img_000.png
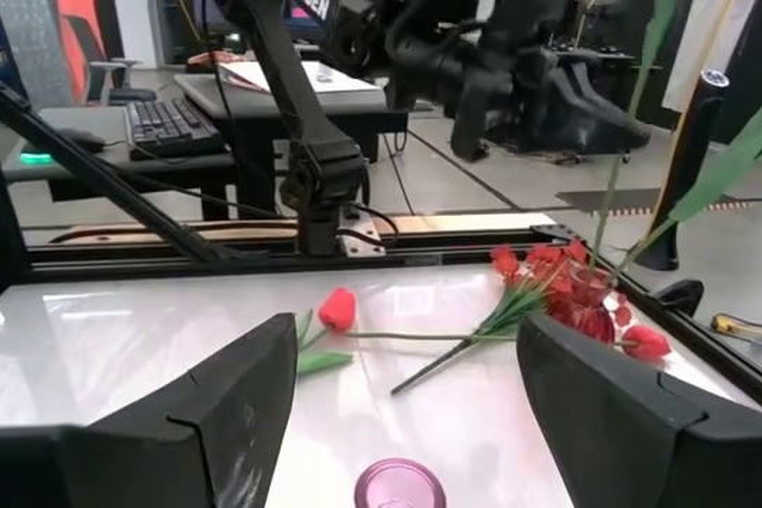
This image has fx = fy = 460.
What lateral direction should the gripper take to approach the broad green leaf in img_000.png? right
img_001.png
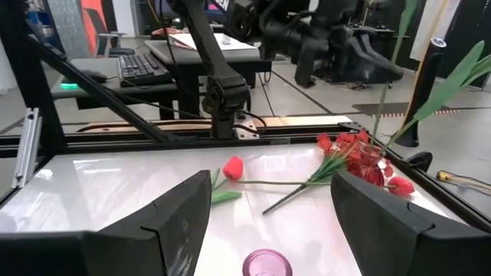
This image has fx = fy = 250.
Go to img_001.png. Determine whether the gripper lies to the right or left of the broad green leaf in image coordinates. left
